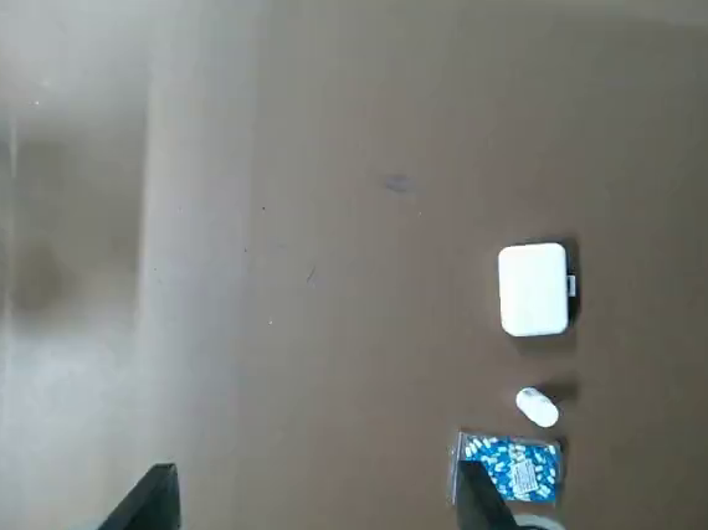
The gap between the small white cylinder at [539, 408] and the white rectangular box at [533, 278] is 0.073 meters.
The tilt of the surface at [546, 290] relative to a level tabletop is 8 deg.
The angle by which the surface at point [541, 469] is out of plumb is 85 deg.
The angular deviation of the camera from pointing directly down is 3 deg.
